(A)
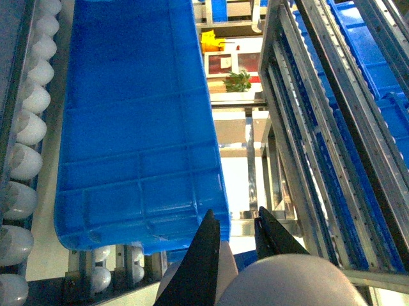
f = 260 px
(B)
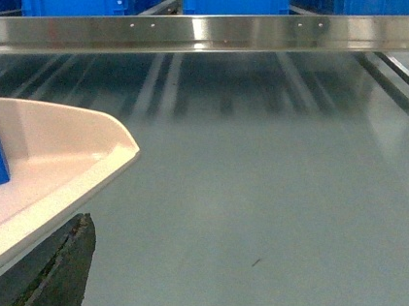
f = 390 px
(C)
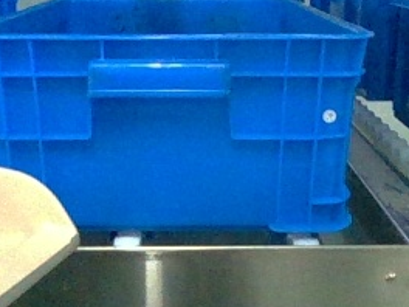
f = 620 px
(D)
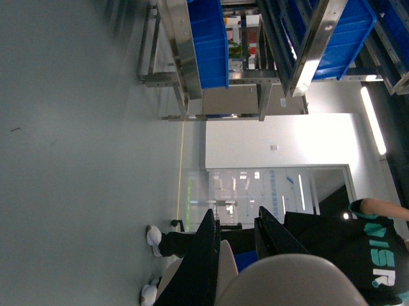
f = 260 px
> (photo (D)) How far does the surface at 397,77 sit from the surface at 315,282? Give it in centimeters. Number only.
169.1
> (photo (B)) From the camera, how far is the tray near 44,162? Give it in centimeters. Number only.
29.3
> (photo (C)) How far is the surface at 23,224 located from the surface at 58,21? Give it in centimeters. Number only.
56.2
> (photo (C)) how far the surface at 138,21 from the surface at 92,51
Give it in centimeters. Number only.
45.6
